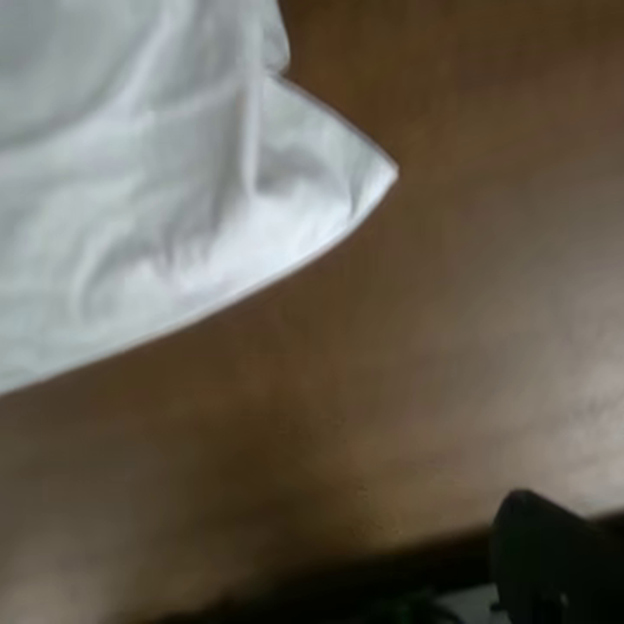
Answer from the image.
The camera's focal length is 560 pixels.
State the lateral offset of the white cloth seen at (2, 181) with respect to the gripper tips. [m] Positive means right.
-0.141
Looking down the gripper's axis, how far ahead of the tips is the white cloth seen at (2, 181)? [m]
0.270
